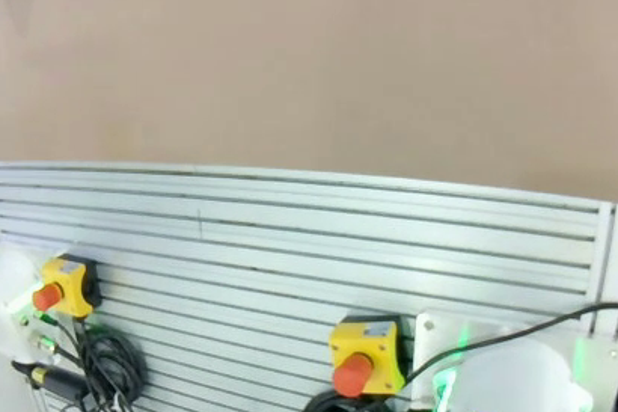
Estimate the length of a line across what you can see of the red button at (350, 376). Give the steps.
Physical size ≈ 5.0 cm
Edge pixels: (341, 394), (363, 355)
Size in pixels = √((363 - 341)² + (394 - 355)²) = 45 px
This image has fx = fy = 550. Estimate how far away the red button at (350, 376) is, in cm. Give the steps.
Depth = focal length × physical size / size in pixels = 550 × 5.0 / 45 = 61.1 cm
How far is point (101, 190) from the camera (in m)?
0.751
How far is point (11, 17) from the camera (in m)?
0.516
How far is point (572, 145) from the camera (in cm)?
35.6
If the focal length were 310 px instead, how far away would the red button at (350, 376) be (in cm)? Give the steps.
Depth = focal length × physical size / size in pixels = 310 × 5.0 / 45 = 34.4 cm
